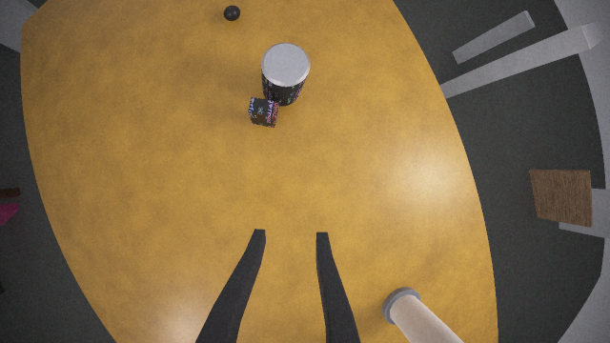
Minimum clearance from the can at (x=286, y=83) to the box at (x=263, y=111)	0.016 m
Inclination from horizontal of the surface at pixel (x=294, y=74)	2°
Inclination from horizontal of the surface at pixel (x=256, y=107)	1°
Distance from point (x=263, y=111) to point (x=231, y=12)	0.229 m
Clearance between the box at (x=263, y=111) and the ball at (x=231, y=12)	0.185 m
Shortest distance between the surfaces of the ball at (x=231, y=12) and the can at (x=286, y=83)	0.132 m
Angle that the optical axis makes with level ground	82°
